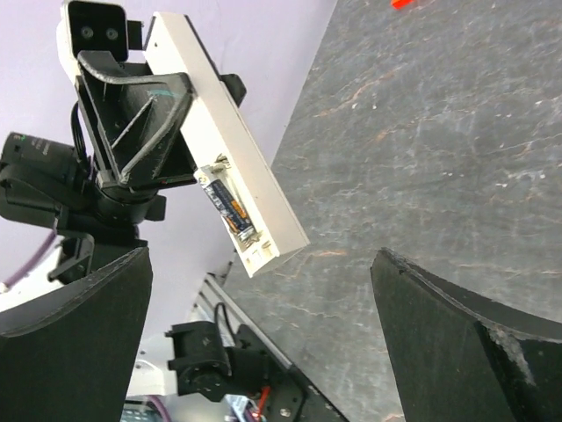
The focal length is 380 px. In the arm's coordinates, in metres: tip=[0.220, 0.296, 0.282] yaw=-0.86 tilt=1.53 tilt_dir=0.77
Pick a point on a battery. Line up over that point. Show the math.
Battery: at (230, 208)
Where the gripper would land: (559, 357)
Offset right in the picture: about -0.023 m
Offset up in the picture: about 0.034 m
Picture right, in the arm's axes = (cos(yaw), sin(yaw)) = (cos(-0.86), sin(-0.86)) = (0.652, -0.758)
Picture up, in the arm's axes = (-sin(yaw), cos(yaw)) = (0.758, 0.652)
Move = offset right * picture right + offset up * picture up = -0.023 * (0.652, -0.758) + 0.034 * (0.758, 0.652) = (0.011, 0.040) m
Target = tip + move = (0.220, 0.296) + (0.011, 0.040) = (0.231, 0.336) m
Distance to move = sqrt(0.011^2 + 0.040^2) = 0.041 m
Already lined up (within 0.02 m)? 0.041 >= 0.02, so no
